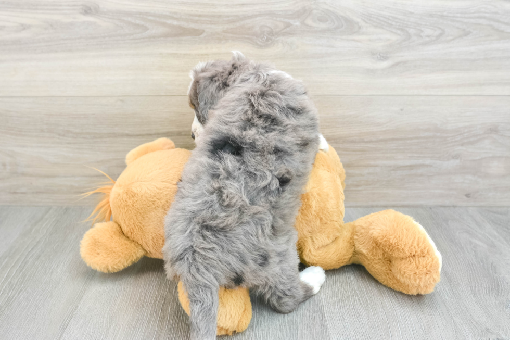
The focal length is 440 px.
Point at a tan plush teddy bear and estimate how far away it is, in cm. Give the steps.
Location: (314, 229)
Endpoints: (96, 211), (436, 250)
Size in the image = √((436 - 96)² + (250 - 211)²) = 342 px
Physical size ≈ 48.0 cm
Distance = focal length · physical size / size in the image = 440 · 48.0 / 342 = 61.8 cm
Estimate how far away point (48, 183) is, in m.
0.816
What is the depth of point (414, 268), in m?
0.585
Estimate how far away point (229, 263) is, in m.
0.503
